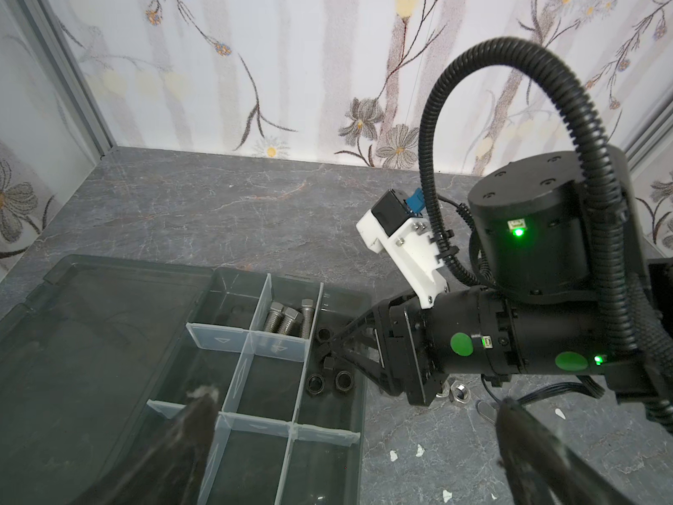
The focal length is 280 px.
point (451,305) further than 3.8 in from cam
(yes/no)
yes
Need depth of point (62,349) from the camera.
33 cm
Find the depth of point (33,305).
35 cm
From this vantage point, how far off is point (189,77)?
52 cm
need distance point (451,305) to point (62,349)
41 cm
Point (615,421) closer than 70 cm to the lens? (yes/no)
yes
